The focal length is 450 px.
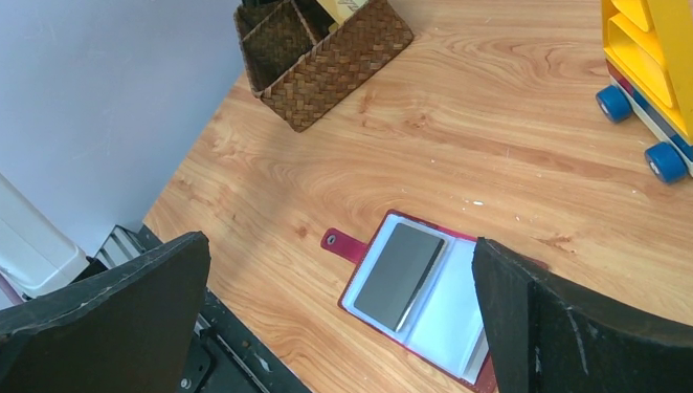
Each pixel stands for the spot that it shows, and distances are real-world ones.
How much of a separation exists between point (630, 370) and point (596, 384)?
1.1cm

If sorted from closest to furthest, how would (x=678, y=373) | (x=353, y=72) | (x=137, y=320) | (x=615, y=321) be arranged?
(x=678, y=373) < (x=615, y=321) < (x=137, y=320) < (x=353, y=72)

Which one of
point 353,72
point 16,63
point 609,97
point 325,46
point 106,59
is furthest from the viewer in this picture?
point 106,59

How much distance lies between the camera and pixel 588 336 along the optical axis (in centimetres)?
7.3

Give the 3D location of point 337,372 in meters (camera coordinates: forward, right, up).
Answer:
(0.386, -0.007, -0.150)

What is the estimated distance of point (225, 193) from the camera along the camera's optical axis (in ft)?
2.038

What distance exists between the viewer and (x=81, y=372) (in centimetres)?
8.3

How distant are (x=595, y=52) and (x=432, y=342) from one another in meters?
0.280

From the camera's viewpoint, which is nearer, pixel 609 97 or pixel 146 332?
pixel 146 332

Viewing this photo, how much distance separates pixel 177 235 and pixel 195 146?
16.7 cm

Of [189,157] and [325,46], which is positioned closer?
[325,46]

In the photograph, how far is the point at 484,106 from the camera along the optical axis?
0.423 metres

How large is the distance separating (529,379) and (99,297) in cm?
9.3

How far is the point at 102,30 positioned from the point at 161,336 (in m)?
0.689

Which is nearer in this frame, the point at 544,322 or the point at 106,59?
the point at 544,322

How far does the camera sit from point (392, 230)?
41.2 centimetres

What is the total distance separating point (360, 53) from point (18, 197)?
1.216ft

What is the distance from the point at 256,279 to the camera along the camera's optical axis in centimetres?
50.2

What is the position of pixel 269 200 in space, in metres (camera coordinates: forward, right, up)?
(0.553, -0.094, -0.005)

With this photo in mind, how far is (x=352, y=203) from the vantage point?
0.467 m

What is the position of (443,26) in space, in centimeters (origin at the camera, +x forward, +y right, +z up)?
(51.2, 11.2, 19.6)

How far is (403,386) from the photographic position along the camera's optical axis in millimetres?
346

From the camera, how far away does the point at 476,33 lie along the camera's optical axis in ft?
1.559
